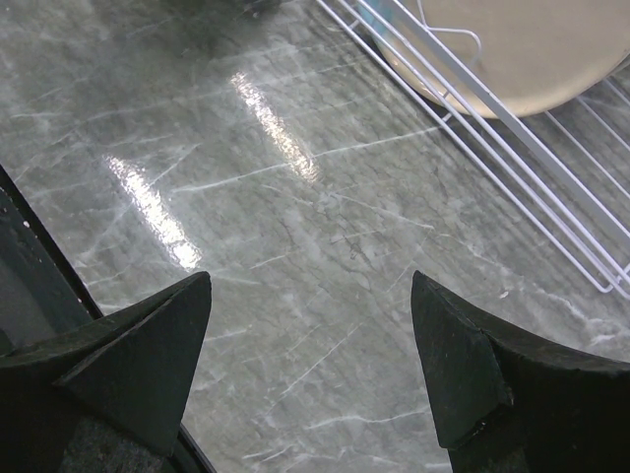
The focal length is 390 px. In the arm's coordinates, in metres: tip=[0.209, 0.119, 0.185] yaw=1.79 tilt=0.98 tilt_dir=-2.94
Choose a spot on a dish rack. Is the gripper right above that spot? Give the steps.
Dish rack: at (572, 192)
Going straight down, the gripper lands at: (313, 278)
Error right in the picture ≈ 0.228 m
Error up in the picture ≈ 0.075 m
Picture right, in the arm's axes = (cos(yaw), sin(yaw)) = (cos(1.79), sin(1.79)) = (-0.217, 0.976)
Picture up, in the arm's axes = (-sin(yaw), cos(yaw)) = (-0.976, -0.217)
Move = error right · picture right + error up · picture up = 0.228 · (-0.217, 0.976) + 0.075 · (-0.976, -0.217) = (-0.123, 0.206) m
Goal = tip + move = (0.209, 0.119) + (-0.123, 0.206) = (0.086, 0.325) m
Distance to move = √((-0.123)² + 0.206²) = 0.240 m
Lined up (within 0.02 m)? 0.240 ≥ 0.02, so no
